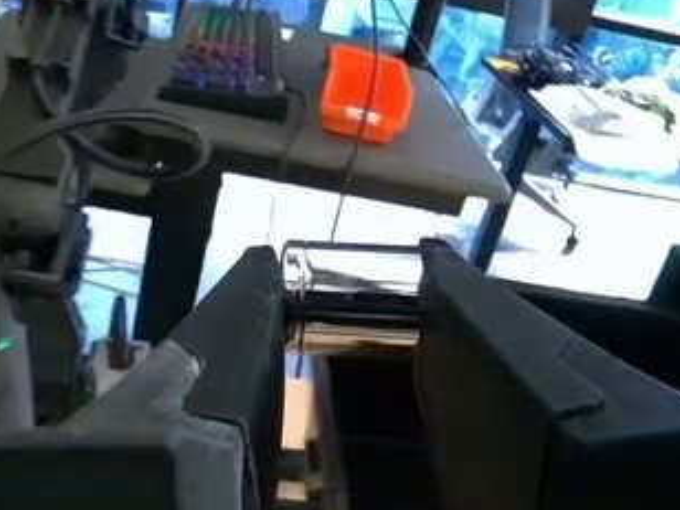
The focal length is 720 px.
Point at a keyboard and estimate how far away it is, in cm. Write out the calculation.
Location: (228, 78)
Opposite edges: (178, 49), (278, 67)
Size in pixels = √((278 - 178)² + (67 - 49)²) = 102 px
Real size ≈ 13.8 cm
Depth = focal length × real size / size in pixels = 720 × 13.8 / 102 = 97.4 cm
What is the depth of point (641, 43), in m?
3.339
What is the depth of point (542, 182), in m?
3.305
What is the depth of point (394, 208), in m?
0.921
